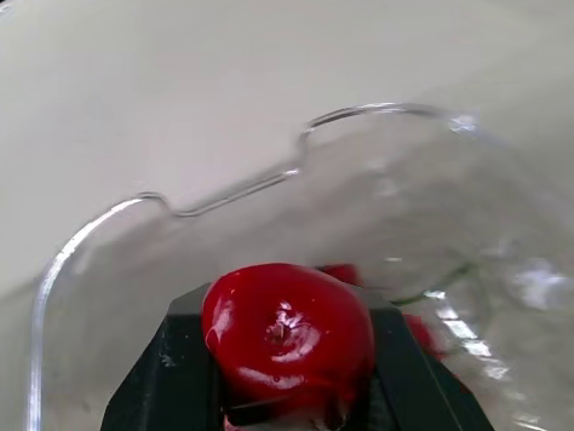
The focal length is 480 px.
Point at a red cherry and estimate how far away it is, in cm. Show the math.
Position in the image: (288, 331)
Opposite edges: (211, 351), (373, 351)
Size in the image = 373 - 211 = 162 px
True size ≈ 2.3 cm
Distance = focal length * true size / size in the image = 480 * 2.3 / 162 = 6.8 cm
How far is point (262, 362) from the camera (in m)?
0.064
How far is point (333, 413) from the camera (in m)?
0.066
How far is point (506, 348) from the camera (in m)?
0.163
